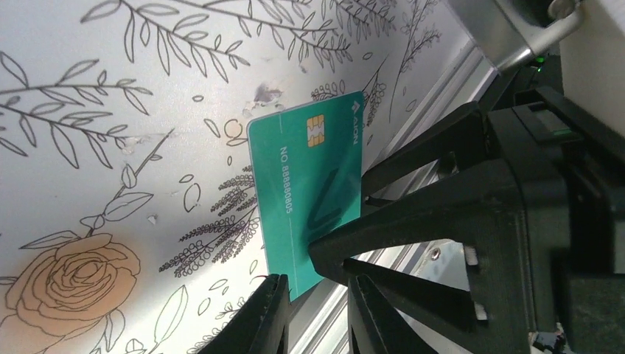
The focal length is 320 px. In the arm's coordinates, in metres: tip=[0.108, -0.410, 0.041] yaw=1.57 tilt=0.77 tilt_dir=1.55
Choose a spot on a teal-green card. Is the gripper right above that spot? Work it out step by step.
Teal-green card: at (306, 138)
Going straight down, the gripper lands at: (256, 242)
Offset right in the image ≈ 0.025 m
Offset up in the image ≈ 0.034 m
Image right, in the arm's axes = (cos(yaw), sin(yaw)) = (cos(1.57), sin(1.57)) = (0.001, 1.000)
Image up, in the arm's axes = (-sin(yaw), cos(yaw)) = (-1.000, 0.001)
Move = offset right * image right + offset up * image up = 0.025 * (0.001, 1.000) + 0.034 * (-1.000, 0.001) = (-0.034, 0.025) m
New position = tip + move = (0.108, -0.410) + (-0.034, 0.025) = (0.074, -0.385) m
Distance to move = sqrt((-0.034)^2 + 0.025^2) = 0.042 m
Lined up (within 0.02 m)? 0.042 >= 0.02, so no
